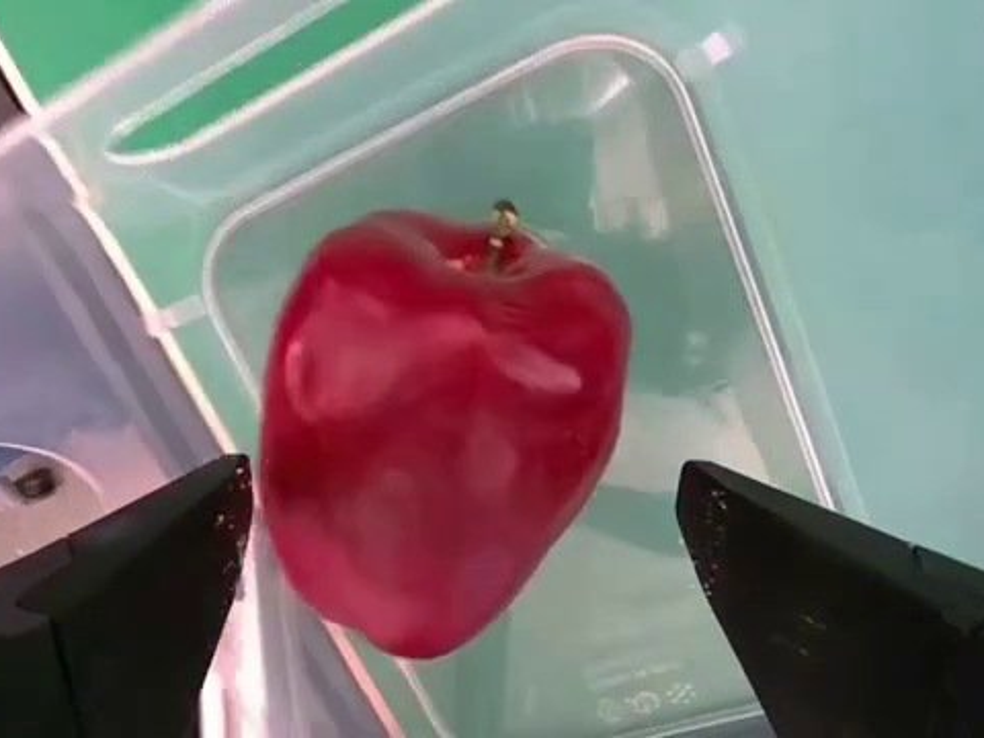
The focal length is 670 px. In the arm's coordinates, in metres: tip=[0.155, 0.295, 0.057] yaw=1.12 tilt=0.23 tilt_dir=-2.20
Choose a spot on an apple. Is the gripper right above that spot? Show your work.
Apple: at (441, 419)
Going straight down, the gripper lands at: (473, 489)
Gap right in the image ≈ -0.004 m
Gap up in the image ≈ 0.016 m
Image right, in the arm's axes = (cos(yaw), sin(yaw)) = (cos(1.12), sin(1.12)) = (0.436, 0.900)
Image up, in the arm's axes = (-sin(yaw), cos(yaw)) = (-0.900, 0.436)
Move = gap right · image right + gap up · image up = -0.004 · (0.436, 0.900) + 0.016 · (-0.900, 0.436) = (-0.016, 0.003) m
Target = tip + move = (0.155, 0.295) + (-0.016, 0.003) = (0.139, 0.298) m
Distance to move = √((-0.016)² + 0.003²) = 0.016 m
Lined up (within 0.02 m)? 0.016 < 0.02, so yes
